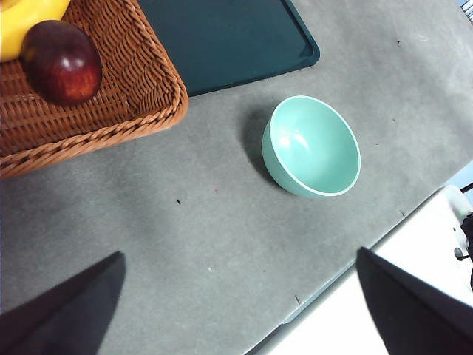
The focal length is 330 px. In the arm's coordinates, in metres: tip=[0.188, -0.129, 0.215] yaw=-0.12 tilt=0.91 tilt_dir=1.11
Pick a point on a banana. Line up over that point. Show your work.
Banana: at (26, 18)
Spot straight below the gripper: (152, 313)
Error right in the picture ~ -0.140 m
Error up in the picture ~ 0.215 m
Picture right, in the arm's axes = (cos(yaw), sin(yaw)) = (cos(-0.12), sin(-0.12)) = (0.993, -0.120)
Picture up, in the arm's axes = (-sin(yaw), cos(yaw)) = (0.120, 0.993)
Move = error right * picture right + error up * picture up = -0.140 * (0.993, -0.120) + 0.215 * (0.120, 0.993) = (-0.113, 0.230) m
Target = tip + move = (0.188, -0.129) + (-0.113, 0.230) = (0.075, 0.101) m
Distance to move = sqrt((-0.113)**2 + 0.230**2) = 0.256 m
Already lined up (within 0.02 m)? 0.256 >= 0.02, so no
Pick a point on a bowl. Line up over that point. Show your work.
Bowl: at (314, 146)
Spot straight below the gripper: (152, 313)
Error right in the picture ~ 0.175 m
Error up in the picture ~ 0.199 m
Picture right, in the arm's axes = (cos(yaw), sin(yaw)) = (cos(-0.12), sin(-0.12)) = (0.993, -0.120)
Picture up, in the arm's axes = (-sin(yaw), cos(yaw)) = (0.120, 0.993)
Move = error right * picture right + error up * picture up = 0.175 * (0.993, -0.120) + 0.199 * (0.120, 0.993) = (0.198, 0.177) m
Target = tip + move = (0.188, -0.129) + (0.198, 0.177) = (0.386, 0.048) m
Distance to move = sqrt(0.198**2 + 0.177**2) = 0.266 m
Already lined up (within 0.02 m)? 0.266 >= 0.02, so no
